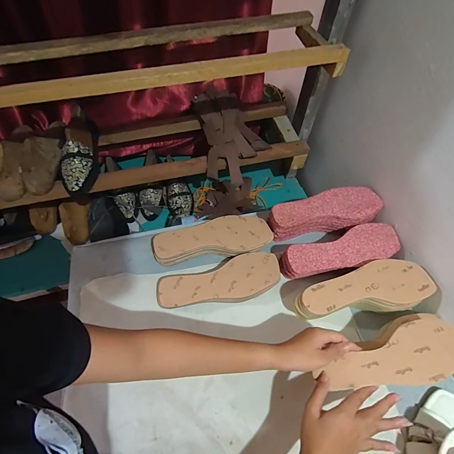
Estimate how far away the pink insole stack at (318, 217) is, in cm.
62.6
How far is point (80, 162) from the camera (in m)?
0.61
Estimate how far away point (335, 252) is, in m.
0.55
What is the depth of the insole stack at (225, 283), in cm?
55.7
